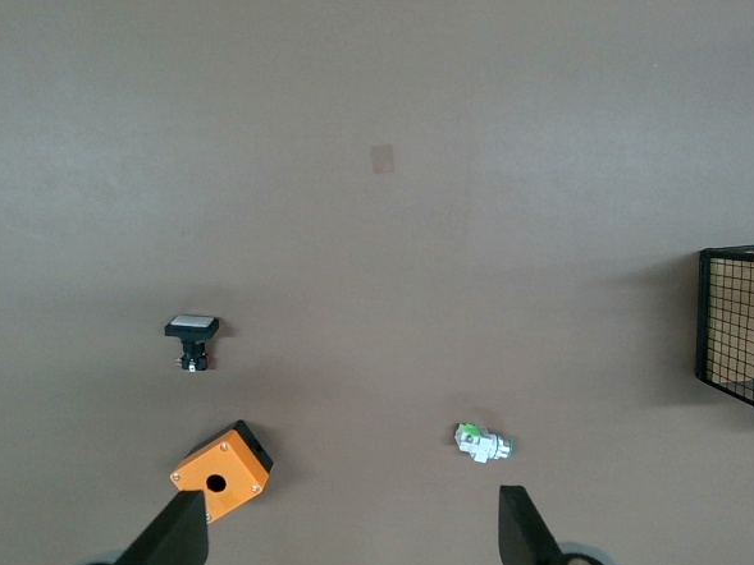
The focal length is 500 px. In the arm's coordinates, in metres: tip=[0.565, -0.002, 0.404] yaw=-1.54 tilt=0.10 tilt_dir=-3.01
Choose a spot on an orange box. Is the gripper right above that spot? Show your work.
Orange box: pixel (231, 465)
Spot straight below the gripper: (374, 298)
Offset right in the image ≈ -0.158 m
Offset up in the image ≈ -0.170 m
Image right, in the arm's axes = (cos(yaw), sin(yaw)) = (cos(-1.54), sin(-1.54)) = (0.031, -1.000)
Image up, in the arm's axes = (-sin(yaw), cos(yaw)) = (1.000, 0.031)
Move = offset right × image right + offset up × image up = -0.158 × (0.031, -1.000) + (-0.170) × (1.000, 0.031) = (-0.175, 0.153) m
Target = tip + move = (0.565, -0.002) + (-0.175, 0.153) = (0.390, 0.151) m
Length of the move = √((-0.175)² + 0.153²) = 0.232 m
Lined up (within 0.02 m)? 0.232 ≥ 0.02, so no
